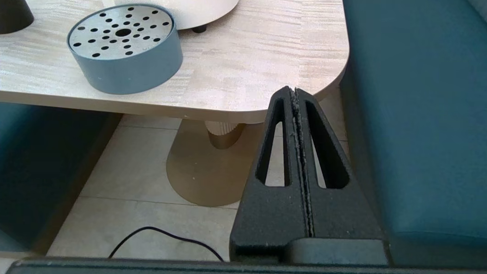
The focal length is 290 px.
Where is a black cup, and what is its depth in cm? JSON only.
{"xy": [1, 12], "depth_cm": 40.4}
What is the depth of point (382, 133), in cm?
68.4
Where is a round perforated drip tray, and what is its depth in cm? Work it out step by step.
Pixel: (123, 40)
Endpoints: (78, 64), (177, 33)
Size in pixels = sqrt((177 - 78)^2 + (64 - 33)^2) = 104 px
True size ≈ 11.1 cm
Depth = focal length * true size / size in pixels = 290 * 11.1 / 104 = 31.0 cm
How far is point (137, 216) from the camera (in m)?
0.982
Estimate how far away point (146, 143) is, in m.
1.184
